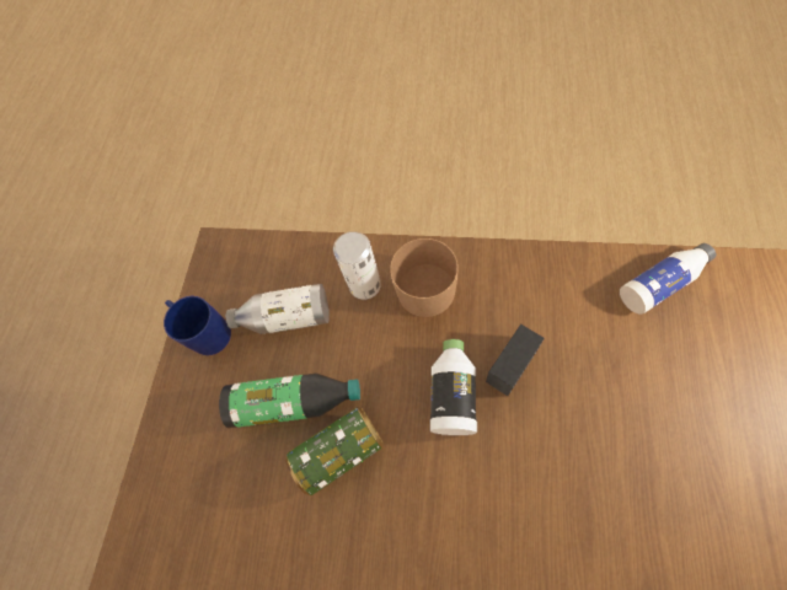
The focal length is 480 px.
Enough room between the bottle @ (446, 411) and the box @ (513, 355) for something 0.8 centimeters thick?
Yes.

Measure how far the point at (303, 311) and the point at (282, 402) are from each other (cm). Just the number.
14.0

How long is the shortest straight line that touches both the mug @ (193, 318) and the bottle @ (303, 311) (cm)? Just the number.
0.8

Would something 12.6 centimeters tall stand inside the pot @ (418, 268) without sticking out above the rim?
No.

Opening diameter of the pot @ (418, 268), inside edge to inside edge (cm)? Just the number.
9.8

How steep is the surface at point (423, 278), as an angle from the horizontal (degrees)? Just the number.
0

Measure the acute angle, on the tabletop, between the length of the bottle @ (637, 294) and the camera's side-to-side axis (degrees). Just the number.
31

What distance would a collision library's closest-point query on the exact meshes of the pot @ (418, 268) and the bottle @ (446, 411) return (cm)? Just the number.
5.5

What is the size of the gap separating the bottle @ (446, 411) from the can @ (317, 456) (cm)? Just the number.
6.8

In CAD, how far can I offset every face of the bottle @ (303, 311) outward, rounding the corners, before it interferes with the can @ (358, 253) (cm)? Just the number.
3.9

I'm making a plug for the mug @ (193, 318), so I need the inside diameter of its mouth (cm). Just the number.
6.9

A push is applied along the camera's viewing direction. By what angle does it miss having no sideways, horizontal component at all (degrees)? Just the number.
25

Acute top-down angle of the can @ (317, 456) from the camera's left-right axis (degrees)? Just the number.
32

